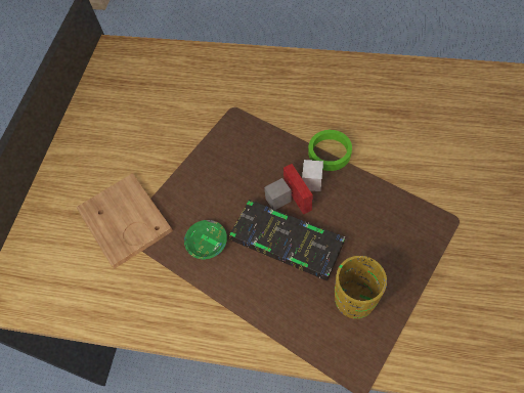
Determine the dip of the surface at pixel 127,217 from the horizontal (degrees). 0
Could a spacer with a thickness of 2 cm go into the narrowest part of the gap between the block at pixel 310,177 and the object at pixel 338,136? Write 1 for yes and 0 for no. 0
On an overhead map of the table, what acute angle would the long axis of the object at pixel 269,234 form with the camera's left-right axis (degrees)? 26
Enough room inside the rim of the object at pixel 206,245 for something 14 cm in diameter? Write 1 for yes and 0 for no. 0
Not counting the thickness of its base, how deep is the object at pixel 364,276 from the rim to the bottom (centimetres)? 11
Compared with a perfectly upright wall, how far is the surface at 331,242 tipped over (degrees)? 90
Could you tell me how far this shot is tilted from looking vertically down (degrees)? 30
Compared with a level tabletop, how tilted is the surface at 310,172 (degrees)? 1
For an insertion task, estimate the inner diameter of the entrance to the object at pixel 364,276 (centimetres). 8
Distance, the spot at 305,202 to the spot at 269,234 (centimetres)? 10
